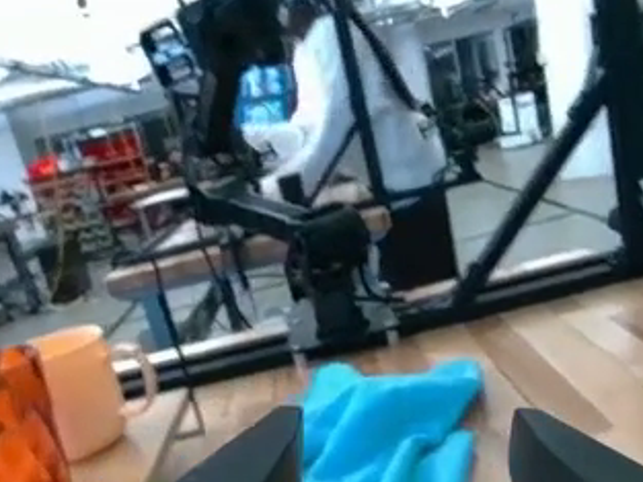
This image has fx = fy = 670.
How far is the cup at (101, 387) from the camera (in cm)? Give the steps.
Physical span ≈ 9.6 cm
Opposite edges: (83, 327), (118, 439)
Span in pixels = sqrt((118 - 83)^2 + (439 - 327)^2) = 117 px
Depth = focal length * physical span / span in pixels = 670 * 9.6 / 117 = 55.0 cm
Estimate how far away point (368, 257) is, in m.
0.77
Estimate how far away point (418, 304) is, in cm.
80.0
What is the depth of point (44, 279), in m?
4.71
